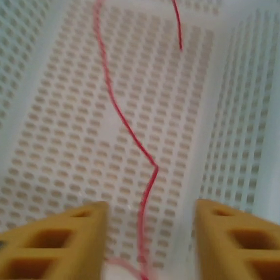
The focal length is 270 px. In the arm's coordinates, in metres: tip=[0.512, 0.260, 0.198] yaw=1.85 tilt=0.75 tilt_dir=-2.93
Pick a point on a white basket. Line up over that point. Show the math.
White basket: pixel (259, 92)
Spot straight below the gripper: (143, 200)
Offset right in the picture ≈ 0.089 m
Offset up in the picture ≈ 0.083 m
Picture right, in the arm's axes = (cos(yaw), sin(yaw)) = (cos(1.85), sin(1.85)) = (-0.276, 0.961)
Picture up, in the arm's axes = (-sin(yaw), cos(yaw)) = (-0.961, -0.276)
Move = offset right × picture right + offset up × picture up = 0.089 × (-0.276, 0.961) + 0.083 × (-0.961, -0.276) = (-0.104, 0.063) m
New position = tip + move = (0.512, 0.260) + (-0.104, 0.063) = (0.408, 0.323) m
Distance to move = √((-0.104)² + 0.063²) = 0.122 m
Lined up already (within 0.02 m)? 0.122 ≥ 0.02, so no
